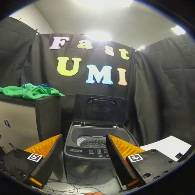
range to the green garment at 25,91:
0.196 m
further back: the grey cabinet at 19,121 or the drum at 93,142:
the drum
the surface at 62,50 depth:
1.012 m
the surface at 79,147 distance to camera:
0.324 m
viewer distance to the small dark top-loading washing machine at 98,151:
0.311 m
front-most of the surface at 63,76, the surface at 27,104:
the surface at 27,104
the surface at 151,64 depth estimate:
1.044 m
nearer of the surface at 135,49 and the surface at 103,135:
the surface at 103,135
